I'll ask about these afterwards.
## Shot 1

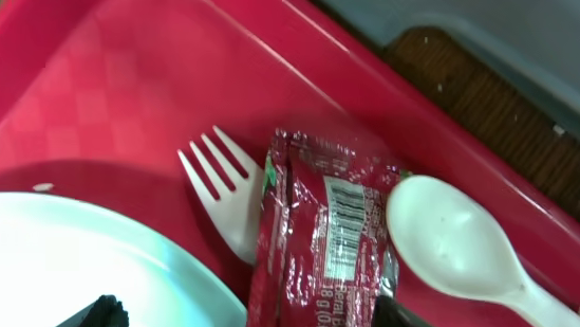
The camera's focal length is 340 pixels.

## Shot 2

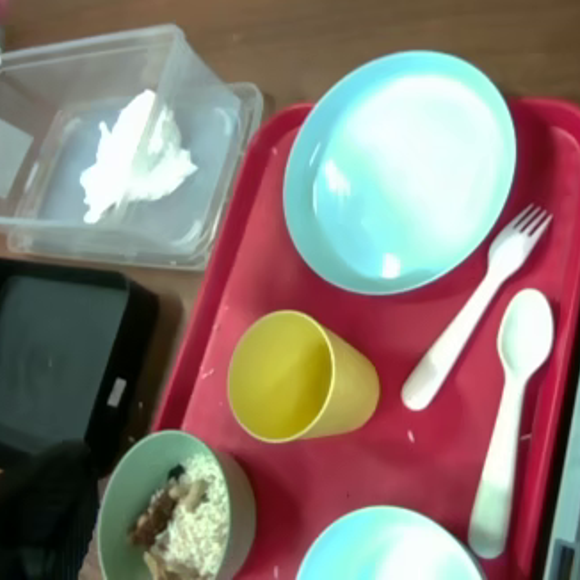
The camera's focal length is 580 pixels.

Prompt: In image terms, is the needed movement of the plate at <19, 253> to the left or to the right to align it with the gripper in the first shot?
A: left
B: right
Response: B

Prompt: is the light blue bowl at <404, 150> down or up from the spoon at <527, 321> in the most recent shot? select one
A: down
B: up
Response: B

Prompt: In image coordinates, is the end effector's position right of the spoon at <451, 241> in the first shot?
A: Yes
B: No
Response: B

